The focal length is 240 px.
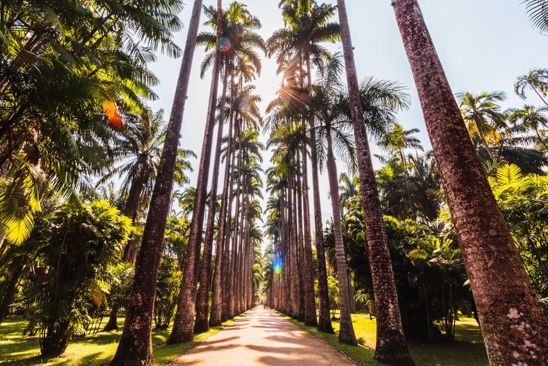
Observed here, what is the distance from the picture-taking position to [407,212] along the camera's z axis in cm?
2994

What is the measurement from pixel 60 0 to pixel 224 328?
1653 cm

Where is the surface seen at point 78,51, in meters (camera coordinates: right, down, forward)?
(-6.01, -4.04, 7.37)

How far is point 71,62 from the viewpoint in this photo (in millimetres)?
6016

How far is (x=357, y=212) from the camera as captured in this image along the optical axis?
16.5 meters

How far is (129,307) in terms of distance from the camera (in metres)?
5.90

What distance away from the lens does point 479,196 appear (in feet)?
9.61

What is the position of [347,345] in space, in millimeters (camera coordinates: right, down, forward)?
(2827, 6242, 9195)

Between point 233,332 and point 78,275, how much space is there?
8.02 meters

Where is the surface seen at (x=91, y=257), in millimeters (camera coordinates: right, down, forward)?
(-6477, 2649, 8523)

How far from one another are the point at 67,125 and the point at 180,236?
17213 millimetres

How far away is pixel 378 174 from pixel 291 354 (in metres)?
28.4

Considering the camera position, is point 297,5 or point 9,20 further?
point 297,5

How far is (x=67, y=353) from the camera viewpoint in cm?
816

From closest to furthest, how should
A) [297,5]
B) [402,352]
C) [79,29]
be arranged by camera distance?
[402,352], [79,29], [297,5]

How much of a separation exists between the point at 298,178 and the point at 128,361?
2037cm

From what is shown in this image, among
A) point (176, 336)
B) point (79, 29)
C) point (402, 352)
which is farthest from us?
point (176, 336)

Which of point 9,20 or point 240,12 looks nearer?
point 9,20

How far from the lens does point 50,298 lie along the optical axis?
7645 mm

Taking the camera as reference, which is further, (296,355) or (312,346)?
(312,346)

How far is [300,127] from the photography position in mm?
13828

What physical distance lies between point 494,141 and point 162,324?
31682 mm

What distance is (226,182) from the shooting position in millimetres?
21078
